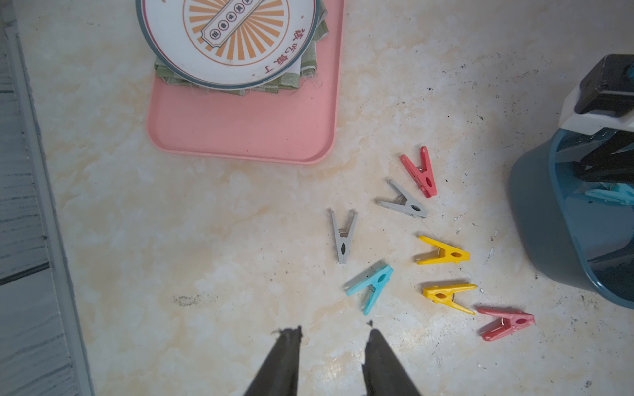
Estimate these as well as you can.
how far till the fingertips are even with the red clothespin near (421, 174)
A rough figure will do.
Looks like 0.18 m.

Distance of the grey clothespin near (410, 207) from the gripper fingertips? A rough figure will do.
It's 0.18 m.

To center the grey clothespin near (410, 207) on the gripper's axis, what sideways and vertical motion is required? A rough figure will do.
Move the gripper 0.10 m to the right and 0.02 m down.

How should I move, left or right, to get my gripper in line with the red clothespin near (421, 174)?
Right, as far as I can tell.

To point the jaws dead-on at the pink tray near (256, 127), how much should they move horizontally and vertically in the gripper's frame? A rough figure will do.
To center the pink tray near (256, 127) on the tool axis, the gripper moves 0.08 m to the left and 0.05 m up.

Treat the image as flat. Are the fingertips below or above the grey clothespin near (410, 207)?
In the image, the fingertips are below the grey clothespin near (410, 207).

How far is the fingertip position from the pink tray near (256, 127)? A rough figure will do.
Close to 0.24 m.

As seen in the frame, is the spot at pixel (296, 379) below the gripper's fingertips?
Yes.

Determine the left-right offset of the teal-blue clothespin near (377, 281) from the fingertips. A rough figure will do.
0.06 m to the right.

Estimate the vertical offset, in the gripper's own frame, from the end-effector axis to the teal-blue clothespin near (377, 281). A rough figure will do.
It's 0.08 m down.

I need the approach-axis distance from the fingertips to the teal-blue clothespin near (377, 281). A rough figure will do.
The teal-blue clothespin near (377, 281) is 0.12 m ahead.

